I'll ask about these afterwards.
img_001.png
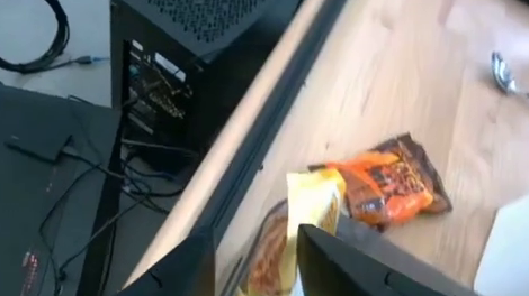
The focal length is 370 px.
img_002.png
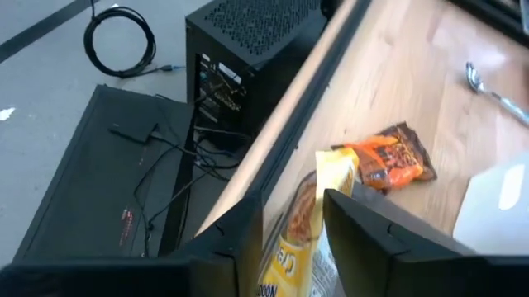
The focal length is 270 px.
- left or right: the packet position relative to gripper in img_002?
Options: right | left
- right
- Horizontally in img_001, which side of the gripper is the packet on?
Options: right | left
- right
